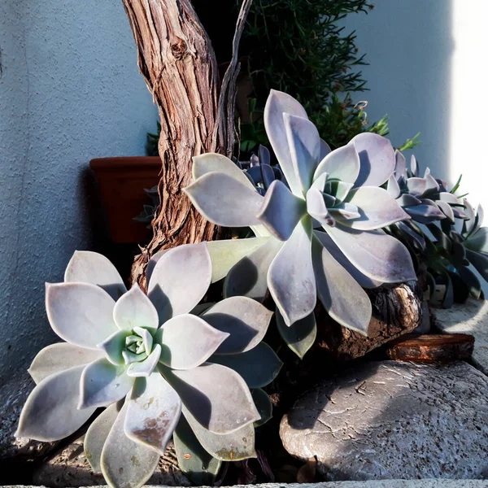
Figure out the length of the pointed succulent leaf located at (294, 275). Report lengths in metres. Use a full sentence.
Along its longest axis, the pointed succulent leaf located at (294, 275) measures 0.060 m.
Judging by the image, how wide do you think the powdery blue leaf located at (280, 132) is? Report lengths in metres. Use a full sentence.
In reality, the powdery blue leaf located at (280, 132) is 0.026 m wide.
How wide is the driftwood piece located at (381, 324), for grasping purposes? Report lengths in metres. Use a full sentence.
Width-wise, the driftwood piece located at (381, 324) comes in at 0.040 m.
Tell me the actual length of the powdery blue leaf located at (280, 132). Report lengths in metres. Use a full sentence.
Physically, the powdery blue leaf located at (280, 132) is about 0.063 m in length.
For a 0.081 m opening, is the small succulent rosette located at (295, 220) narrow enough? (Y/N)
N.
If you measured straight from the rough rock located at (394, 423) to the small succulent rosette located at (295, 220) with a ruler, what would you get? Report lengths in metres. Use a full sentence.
A straight line from the rough rock located at (394, 423) to the small succulent rosette located at (295, 220) would be 0.157 m long.
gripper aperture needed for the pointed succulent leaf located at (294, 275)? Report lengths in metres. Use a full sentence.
The physical width of the pointed succulent leaf located at (294, 275) comes out to 0.026 m.
